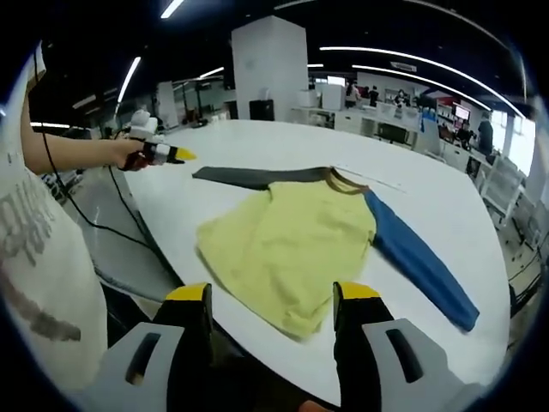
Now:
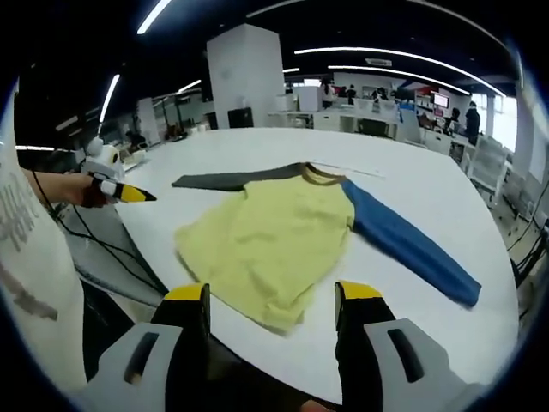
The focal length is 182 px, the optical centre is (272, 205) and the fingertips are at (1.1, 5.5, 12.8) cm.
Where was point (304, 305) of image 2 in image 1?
[323, 315]
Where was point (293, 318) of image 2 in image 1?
[312, 326]
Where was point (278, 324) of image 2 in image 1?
[297, 332]
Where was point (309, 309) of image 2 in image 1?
[326, 319]
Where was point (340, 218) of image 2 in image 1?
[362, 231]
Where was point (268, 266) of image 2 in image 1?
[291, 273]
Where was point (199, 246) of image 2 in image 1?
[221, 245]
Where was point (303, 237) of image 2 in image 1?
[325, 247]
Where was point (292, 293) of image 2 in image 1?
[314, 303]
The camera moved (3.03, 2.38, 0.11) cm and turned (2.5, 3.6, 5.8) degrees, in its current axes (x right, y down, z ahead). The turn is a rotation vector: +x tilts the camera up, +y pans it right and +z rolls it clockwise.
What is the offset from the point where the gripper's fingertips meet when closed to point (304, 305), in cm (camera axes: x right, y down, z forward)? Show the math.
Match in image 1: (323, 315)
Lens distortion: too large to triangulate
Estimated depth ~ 20.1 cm
Right of the camera ~ 4.1 cm
Down from the camera ~ 12.6 cm
Offset = (right, down, depth) - fingertips = (4.1, 12.6, 20.1) - (1.1, 5.5, 12.8) = (3.0, 7.1, 7.3) cm
Is that point where the fingertips would close? no
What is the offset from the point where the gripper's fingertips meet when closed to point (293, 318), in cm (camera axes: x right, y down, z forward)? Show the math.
Match in image 1: (312, 326)
Lens distortion: too large to triangulate
Estimated depth ~ 18.8 cm
Right of the camera ~ 2.6 cm
Down from the camera ~ 13.6 cm
Offset = (right, down, depth) - fingertips = (2.6, 13.6, 18.8) - (1.1, 5.5, 12.8) = (1.5, 8.1, 6.0) cm
Is that point where the fingertips would close? no
